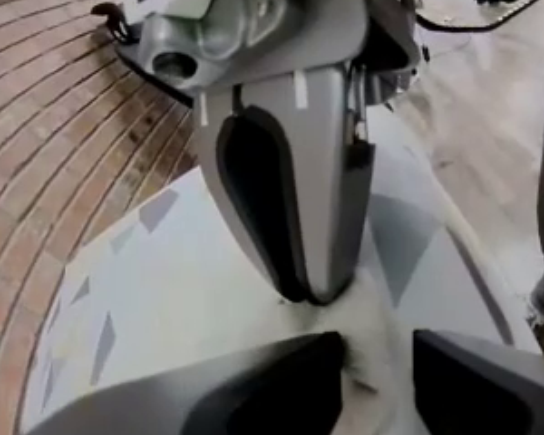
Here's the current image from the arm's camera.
distance from camera to the surface at (231, 292) - 7.4 inches
the surface at (515, 124) distance from lens - 31.5 inches
the surface at (398, 160) distance from viewpoint - 6.4 inches
farther of the surface at (289, 118) and the surface at (153, 305) - the surface at (153, 305)
the surface at (499, 122) or the surface at (194, 115) in front - the surface at (194, 115)
